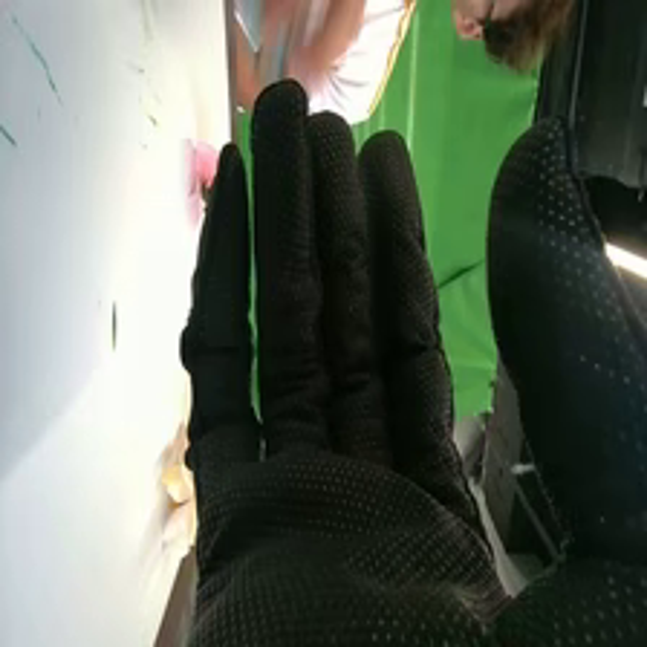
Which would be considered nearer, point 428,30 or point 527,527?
point 428,30

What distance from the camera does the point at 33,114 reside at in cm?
14.0

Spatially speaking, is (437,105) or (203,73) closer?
(203,73)

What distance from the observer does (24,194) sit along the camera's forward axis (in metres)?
0.136

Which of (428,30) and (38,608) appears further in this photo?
(428,30)

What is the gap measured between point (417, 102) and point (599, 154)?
2014 millimetres

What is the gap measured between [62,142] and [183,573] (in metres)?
0.217

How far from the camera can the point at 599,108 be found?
2471 mm

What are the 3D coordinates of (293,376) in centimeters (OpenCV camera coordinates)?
(-0.9, 0.9, 9.0)

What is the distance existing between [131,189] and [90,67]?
1.85 inches

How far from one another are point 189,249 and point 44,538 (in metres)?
0.181

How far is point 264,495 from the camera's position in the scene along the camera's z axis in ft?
0.255

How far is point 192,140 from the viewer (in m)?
0.310

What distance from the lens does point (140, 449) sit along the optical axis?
224mm

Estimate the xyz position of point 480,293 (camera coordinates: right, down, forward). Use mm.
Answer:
(749, -76, 1580)

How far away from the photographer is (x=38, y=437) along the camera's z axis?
0.472 ft

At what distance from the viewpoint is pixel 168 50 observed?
0.855 feet
